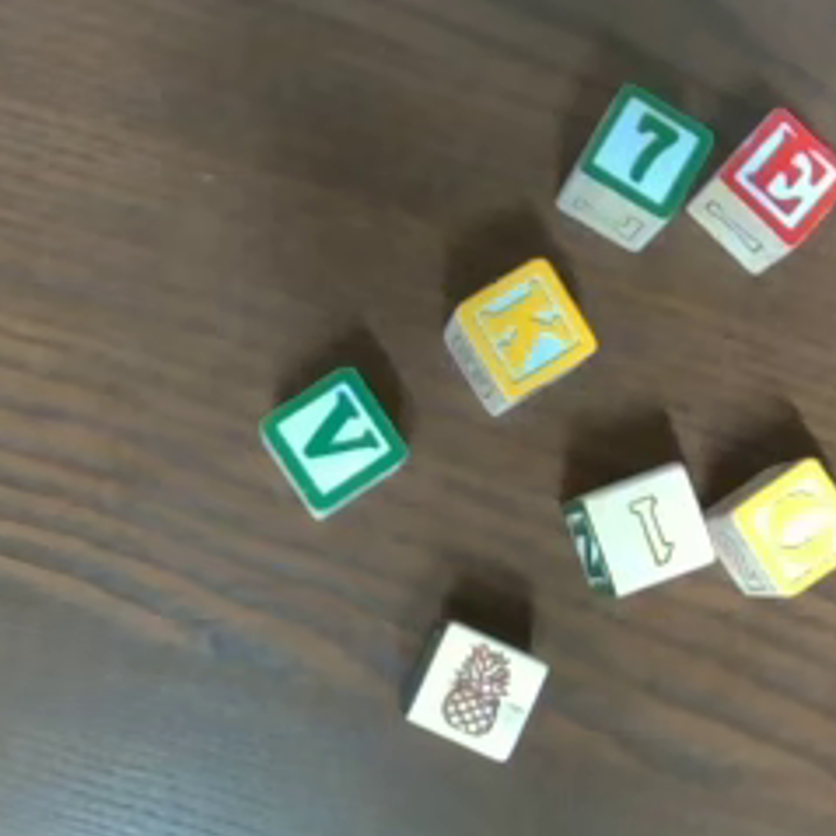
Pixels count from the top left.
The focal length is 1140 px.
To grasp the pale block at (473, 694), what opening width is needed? Around 3.3 centimeters, I'd say.
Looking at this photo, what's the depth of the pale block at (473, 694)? Close to 31.0 centimeters.
